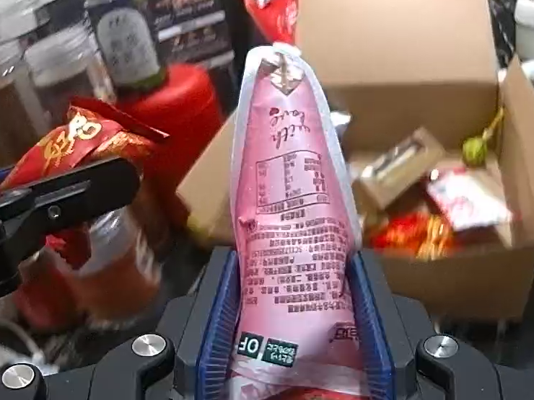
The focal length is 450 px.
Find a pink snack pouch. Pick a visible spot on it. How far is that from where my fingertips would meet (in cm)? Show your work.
Where the fingertips would meet: pixel (299, 265), depth ≈ 12.9 cm
Pink snack pouch: pixel (290, 192), depth ≈ 13.0 cm
Forward = object depth − fingertip depth = 13.0 − 12.9 = 0.1 cm
Right of the fingertips ≈ -0.3 cm
Down from the fingertips ≈ -2.2 cm
Distance = √(forward² + right² + down²) = √(0.1² + (-0.3)² + (-2.2)²) = 2.2 cm
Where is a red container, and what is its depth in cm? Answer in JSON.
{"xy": [182, 108], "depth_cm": 39.8}
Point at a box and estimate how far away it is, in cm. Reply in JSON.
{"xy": [395, 29], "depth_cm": 48.2}
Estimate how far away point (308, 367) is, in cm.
10.0
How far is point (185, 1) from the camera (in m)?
0.467
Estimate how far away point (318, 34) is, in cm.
50.8
